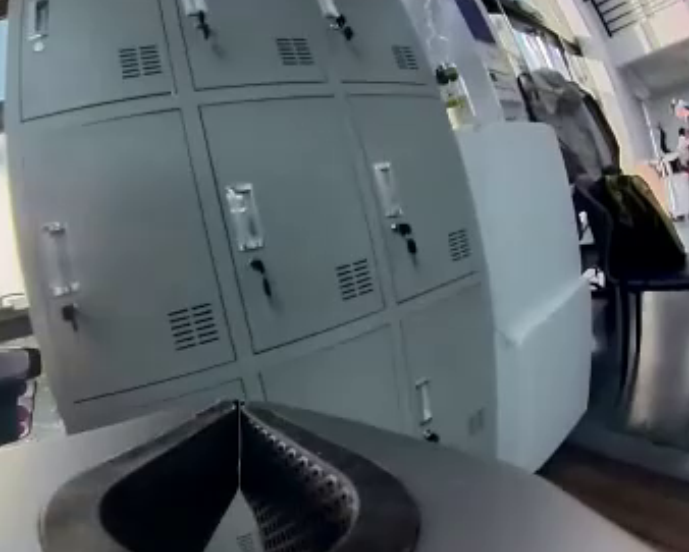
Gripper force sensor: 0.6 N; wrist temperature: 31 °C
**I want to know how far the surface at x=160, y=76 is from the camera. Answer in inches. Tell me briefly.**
Close to 15 inches.

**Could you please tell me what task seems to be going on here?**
The gripper is facing some closed lockers, perhaps to open one, but the exact task isn't clear.

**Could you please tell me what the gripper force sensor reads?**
0.6 N

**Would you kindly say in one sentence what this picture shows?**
It shows a tilted, wide-angle view of grey metal lockers with keys in their locks, seen from above a dark gripper.

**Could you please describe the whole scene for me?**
A bank of grey metal lockers with handles, small vents and keys hanging from the locks fills much of the view. To the right are a pale, boxy object and a chair with something dark on it, in what looks like a bright indoor room. A dark, pointed part of the gripper shows at the bottom of the picture.

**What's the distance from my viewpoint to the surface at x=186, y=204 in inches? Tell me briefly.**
I'd say 16 inches.

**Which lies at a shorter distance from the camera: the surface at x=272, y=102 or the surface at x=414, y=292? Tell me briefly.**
the surface at x=272, y=102

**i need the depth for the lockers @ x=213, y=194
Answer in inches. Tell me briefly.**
17 inches.

